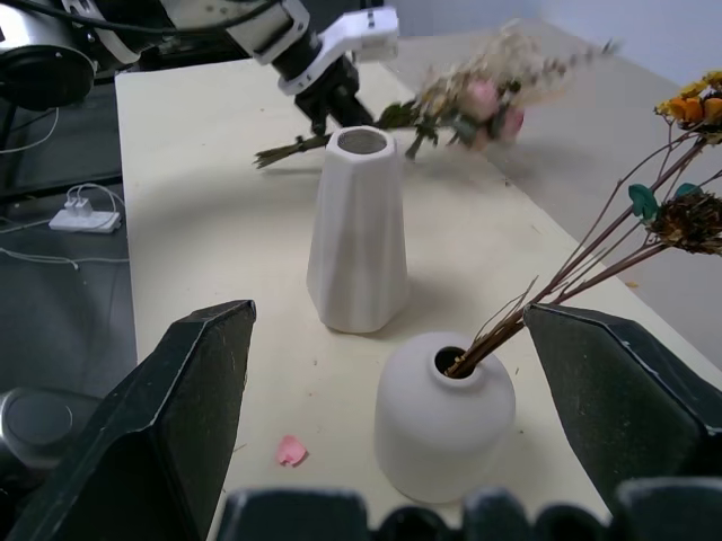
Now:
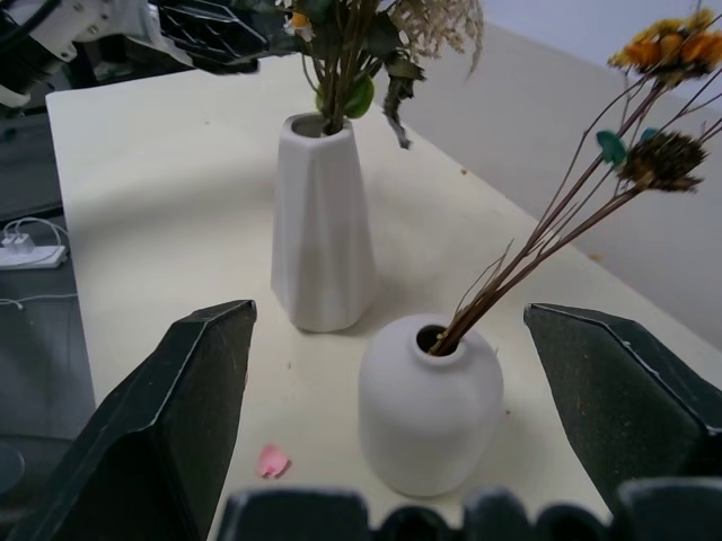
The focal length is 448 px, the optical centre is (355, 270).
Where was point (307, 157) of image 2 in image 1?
[349, 171]
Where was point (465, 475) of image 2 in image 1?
[469, 489]
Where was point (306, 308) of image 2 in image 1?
[336, 310]
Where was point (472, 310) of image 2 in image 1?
[491, 339]
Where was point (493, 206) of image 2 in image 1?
[533, 223]
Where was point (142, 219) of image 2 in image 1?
[193, 205]
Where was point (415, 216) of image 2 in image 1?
[453, 226]
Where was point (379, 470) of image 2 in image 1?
[388, 473]
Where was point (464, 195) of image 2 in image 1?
[505, 208]
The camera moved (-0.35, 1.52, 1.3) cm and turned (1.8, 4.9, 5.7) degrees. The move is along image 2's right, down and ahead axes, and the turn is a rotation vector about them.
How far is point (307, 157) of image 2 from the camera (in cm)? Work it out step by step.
Same point in image 1: (349, 171)
Lens distortion: small
Corrected for the turn = (349, 171) rotated by (-1.8, -4.9, -5.7) degrees = (302, 188)
Disparity in y = 188 - 157 = 31 px
Pixels from centre = 188 - 270 = -82 px
Depth = (focal length * move down - pixels from centre * move ahead) / disparity = (448 * 1.52 - (-82) * 1.3) / 31 = (680.96 - (-106.6)) / 31 = 787.56 / 31 = 25.4 cm
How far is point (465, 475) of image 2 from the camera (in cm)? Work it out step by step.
Same point in image 1: (469, 489)
Lens distortion: small
Corrected for the turn = (469, 489) rotated by (-1.8, -4.9, -5.7) degrees = (452, 492)
Disparity in y = 492 - 475 = 17 px
Pixels from centre = 492 - 270 = 222 px
Depth = (focal length * move down - pixels from centre * move ahead) / disparity = (448 * 1.52 - 222 * 1.3) / 17 = (680.96 - 288.6) / 17 = 392.36 / 17 = 23.1 cm
